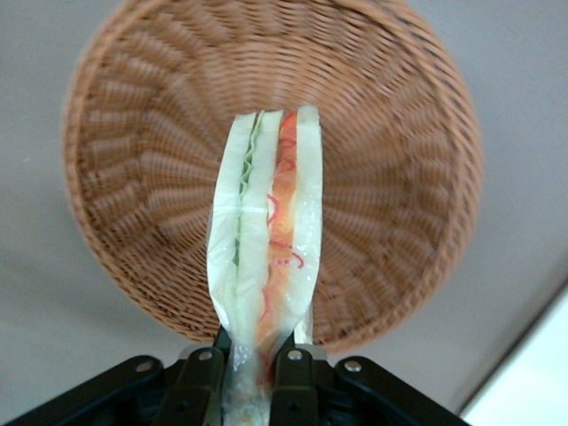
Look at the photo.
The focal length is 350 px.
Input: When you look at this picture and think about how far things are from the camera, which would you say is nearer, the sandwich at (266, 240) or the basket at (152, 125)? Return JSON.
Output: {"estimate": "sandwich"}
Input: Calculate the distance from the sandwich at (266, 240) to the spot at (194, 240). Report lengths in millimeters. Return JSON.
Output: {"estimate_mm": 181}
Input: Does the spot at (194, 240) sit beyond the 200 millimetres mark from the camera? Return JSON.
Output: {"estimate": true}
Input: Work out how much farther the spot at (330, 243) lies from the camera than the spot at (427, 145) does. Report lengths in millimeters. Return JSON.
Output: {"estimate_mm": 59}
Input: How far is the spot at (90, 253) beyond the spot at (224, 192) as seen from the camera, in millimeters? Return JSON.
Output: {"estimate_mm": 189}
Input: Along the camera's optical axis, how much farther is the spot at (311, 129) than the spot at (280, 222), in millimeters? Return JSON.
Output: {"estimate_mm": 23}
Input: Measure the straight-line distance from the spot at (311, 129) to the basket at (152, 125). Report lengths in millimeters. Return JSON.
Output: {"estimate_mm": 161}
